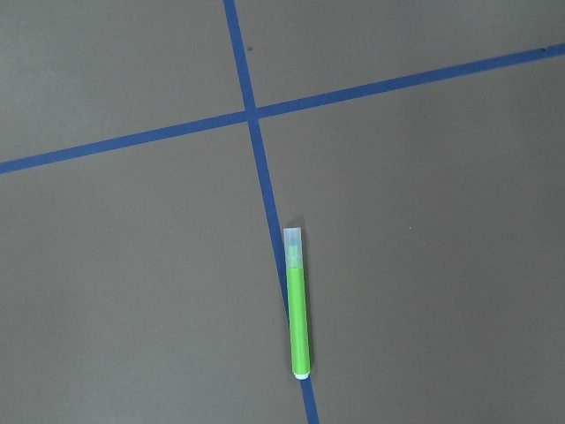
what is distance of the point at (241, 88) to the camera
Give it in millimetres. -> 380
Give a pixel on a green pen, and its distance along the optical axis in millimetres. -> (297, 305), 365 mm
Please report the distance between the lens and the point at (334, 306). Give it in millimetres. -> 378
